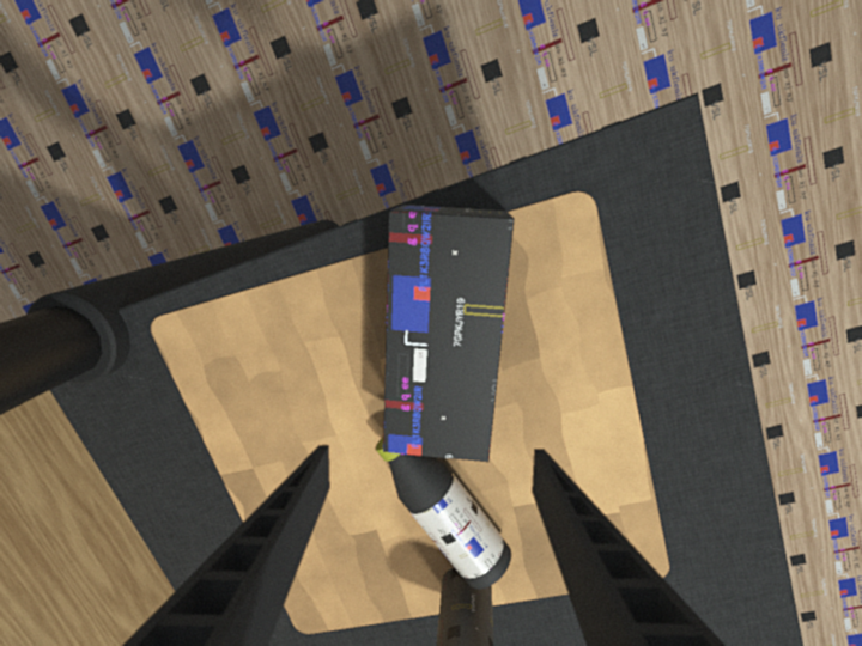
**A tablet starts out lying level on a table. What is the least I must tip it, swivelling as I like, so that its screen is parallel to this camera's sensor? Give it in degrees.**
18

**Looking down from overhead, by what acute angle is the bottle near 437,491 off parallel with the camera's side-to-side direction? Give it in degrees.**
54

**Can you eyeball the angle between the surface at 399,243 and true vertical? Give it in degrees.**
90

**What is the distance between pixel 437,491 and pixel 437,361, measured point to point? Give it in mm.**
137

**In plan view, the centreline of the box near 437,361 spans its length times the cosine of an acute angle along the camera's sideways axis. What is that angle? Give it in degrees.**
87

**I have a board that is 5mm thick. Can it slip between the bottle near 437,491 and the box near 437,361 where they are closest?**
yep

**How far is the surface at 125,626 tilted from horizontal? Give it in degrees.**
90

